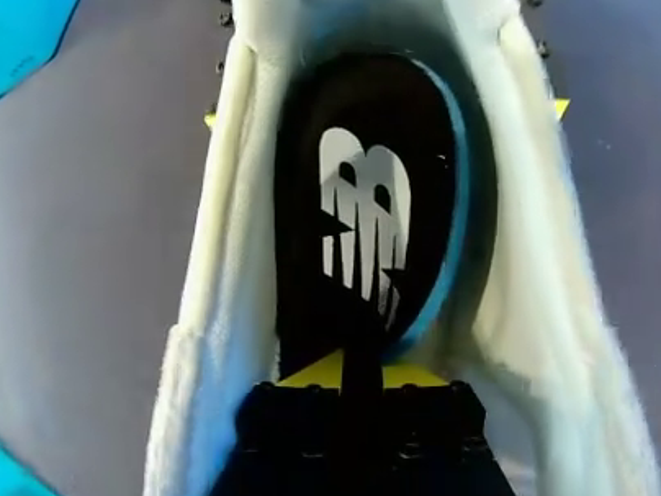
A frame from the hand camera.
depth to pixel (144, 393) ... 164 mm
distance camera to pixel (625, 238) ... 120 mm
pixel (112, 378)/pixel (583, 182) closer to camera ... pixel (583, 182)
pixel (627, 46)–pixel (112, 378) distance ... 365 mm
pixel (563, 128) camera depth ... 128 mm
